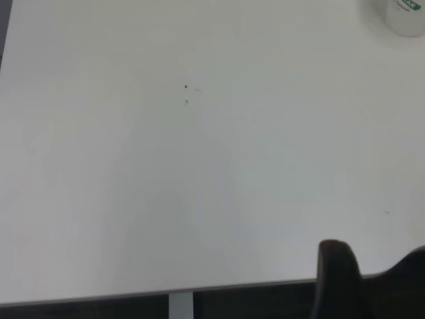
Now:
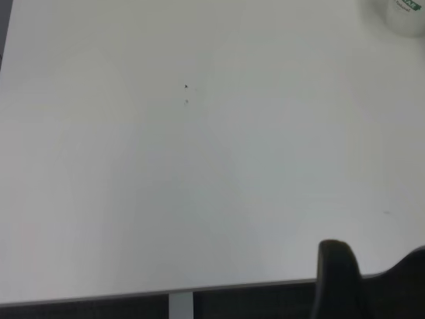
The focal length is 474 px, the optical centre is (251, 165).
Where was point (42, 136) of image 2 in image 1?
[41, 136]
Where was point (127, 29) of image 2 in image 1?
[126, 29]
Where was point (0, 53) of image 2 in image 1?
[0, 53]
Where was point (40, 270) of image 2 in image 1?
[39, 270]
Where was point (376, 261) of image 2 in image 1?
[377, 260]
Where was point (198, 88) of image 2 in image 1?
[198, 88]
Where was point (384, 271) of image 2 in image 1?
[384, 272]
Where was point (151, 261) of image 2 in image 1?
[151, 261]
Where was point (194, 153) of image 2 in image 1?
[194, 153]
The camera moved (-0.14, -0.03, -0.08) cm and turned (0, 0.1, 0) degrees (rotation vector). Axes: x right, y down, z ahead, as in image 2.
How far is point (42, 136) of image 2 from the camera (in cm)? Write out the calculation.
Match in image 1: (41, 136)
Lens distortion: small
With the camera's turn undone = (41, 136) rotated by (0, -0.1, 0) degrees = (40, 136)
Disparity in x = 40 - 42 = -2 px, too small to triangulate
Depth ≈ 52.5 cm
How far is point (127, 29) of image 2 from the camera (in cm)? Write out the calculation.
Match in image 1: (126, 29)
Lens distortion: small
With the camera's turn undone = (126, 29) rotated by (0, -0.1, 0) degrees = (125, 29)
Disparity in x = 125 - 127 = -2 px, too small to triangulate
Depth ≈ 58.8 cm
